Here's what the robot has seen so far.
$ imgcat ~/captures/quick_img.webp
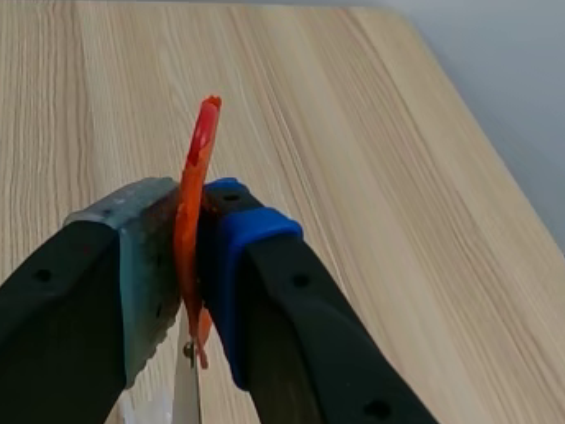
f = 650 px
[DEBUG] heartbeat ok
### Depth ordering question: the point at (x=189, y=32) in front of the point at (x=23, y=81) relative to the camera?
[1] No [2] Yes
1

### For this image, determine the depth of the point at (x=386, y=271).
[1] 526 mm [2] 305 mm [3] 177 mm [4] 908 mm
1

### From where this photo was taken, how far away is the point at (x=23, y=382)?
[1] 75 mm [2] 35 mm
1

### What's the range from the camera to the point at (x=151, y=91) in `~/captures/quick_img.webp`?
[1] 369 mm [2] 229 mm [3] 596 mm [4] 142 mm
3

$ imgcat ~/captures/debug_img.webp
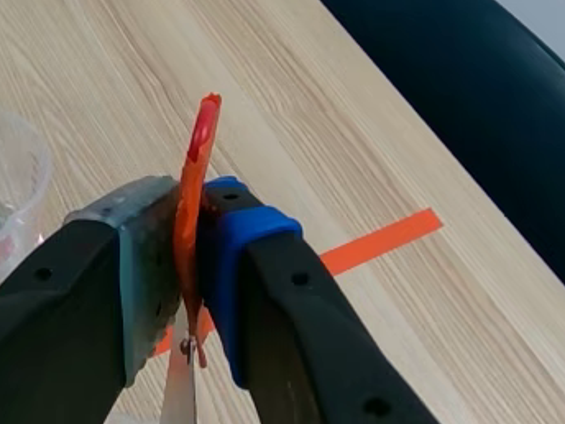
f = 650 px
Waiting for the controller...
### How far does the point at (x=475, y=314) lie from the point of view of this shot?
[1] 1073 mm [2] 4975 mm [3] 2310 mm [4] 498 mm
4

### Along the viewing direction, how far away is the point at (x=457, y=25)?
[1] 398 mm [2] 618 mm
2

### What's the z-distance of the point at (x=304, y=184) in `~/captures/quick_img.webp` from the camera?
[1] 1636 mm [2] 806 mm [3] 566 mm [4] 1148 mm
3

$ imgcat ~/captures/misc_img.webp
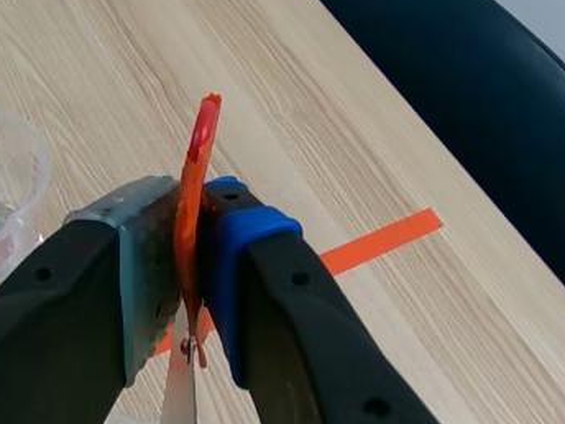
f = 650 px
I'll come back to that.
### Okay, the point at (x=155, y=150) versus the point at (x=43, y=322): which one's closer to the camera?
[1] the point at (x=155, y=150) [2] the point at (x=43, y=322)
2

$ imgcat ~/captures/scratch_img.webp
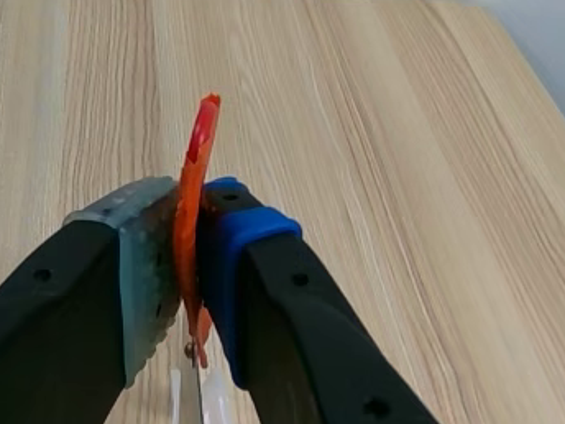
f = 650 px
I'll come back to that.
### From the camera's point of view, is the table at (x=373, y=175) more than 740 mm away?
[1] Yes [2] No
2

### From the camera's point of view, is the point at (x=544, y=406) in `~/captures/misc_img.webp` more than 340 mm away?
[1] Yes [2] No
1

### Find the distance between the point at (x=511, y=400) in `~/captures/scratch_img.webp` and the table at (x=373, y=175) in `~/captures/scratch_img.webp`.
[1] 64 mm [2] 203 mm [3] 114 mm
2

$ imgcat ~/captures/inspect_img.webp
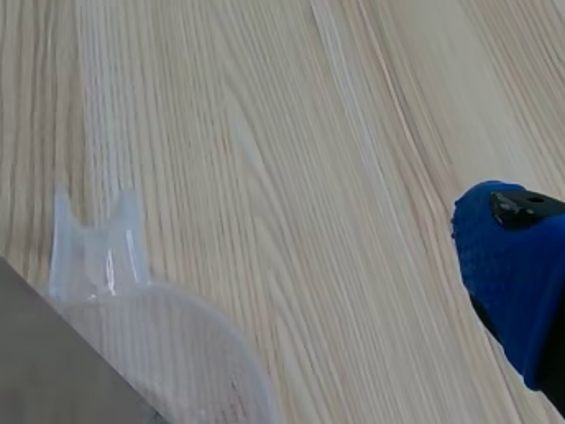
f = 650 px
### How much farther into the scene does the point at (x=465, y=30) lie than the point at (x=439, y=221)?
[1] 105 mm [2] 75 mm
2

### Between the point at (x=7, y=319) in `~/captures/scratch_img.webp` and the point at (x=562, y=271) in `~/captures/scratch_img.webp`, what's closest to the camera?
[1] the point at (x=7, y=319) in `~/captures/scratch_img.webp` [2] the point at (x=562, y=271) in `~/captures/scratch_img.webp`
1

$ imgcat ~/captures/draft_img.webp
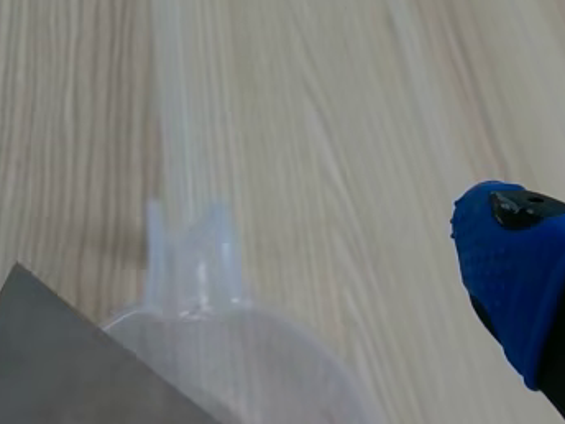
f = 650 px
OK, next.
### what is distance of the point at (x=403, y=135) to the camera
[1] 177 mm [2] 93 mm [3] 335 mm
3

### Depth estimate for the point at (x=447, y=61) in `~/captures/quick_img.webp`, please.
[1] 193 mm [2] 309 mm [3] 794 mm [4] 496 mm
3

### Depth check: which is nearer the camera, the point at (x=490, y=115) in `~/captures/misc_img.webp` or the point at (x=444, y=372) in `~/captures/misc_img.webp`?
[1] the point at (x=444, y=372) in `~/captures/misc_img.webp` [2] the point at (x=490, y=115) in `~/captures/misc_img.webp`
1

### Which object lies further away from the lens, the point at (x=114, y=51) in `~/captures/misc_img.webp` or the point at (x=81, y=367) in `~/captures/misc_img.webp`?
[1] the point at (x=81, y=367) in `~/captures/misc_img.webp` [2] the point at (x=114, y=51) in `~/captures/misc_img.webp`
2

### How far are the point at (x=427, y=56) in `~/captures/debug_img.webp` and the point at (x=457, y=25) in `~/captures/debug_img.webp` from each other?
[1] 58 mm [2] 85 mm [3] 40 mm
3

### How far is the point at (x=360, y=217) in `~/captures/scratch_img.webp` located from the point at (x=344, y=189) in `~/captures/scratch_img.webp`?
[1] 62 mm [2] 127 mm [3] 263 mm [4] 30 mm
4

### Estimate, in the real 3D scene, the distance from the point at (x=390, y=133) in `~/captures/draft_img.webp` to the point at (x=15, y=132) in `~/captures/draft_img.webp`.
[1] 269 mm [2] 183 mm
2

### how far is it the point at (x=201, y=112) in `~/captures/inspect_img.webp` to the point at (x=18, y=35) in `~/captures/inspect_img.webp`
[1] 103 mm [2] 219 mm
1

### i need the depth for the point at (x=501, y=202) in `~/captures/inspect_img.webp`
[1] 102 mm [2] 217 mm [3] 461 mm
1

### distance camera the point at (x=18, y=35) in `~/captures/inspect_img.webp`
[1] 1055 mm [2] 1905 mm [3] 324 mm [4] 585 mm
3

